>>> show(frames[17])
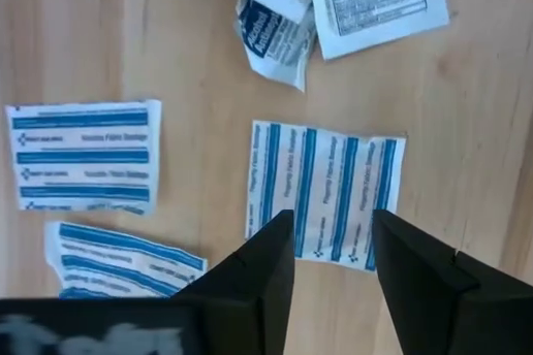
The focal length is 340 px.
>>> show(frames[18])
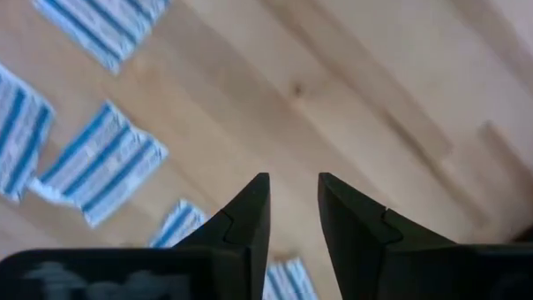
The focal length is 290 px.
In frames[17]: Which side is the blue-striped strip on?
right
